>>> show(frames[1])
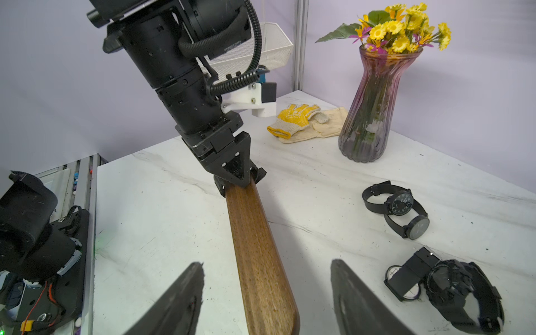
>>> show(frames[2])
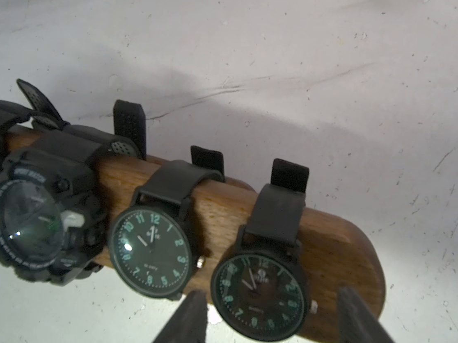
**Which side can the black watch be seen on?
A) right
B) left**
B

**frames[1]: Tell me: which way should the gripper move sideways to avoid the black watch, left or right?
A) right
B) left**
B

